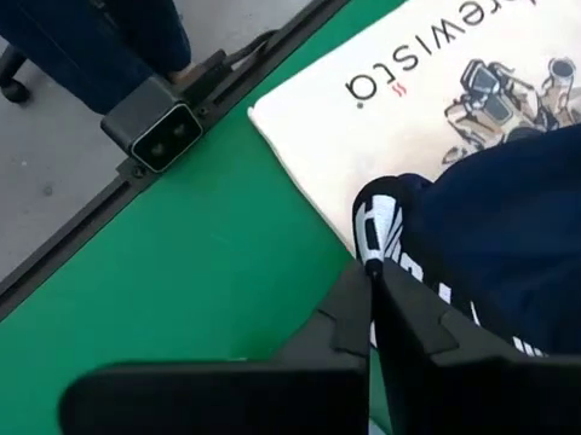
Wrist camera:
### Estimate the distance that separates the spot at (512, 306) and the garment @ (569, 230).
66 millimeters.

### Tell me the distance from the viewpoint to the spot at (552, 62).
281 millimeters.

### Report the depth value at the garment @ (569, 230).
242 millimeters.

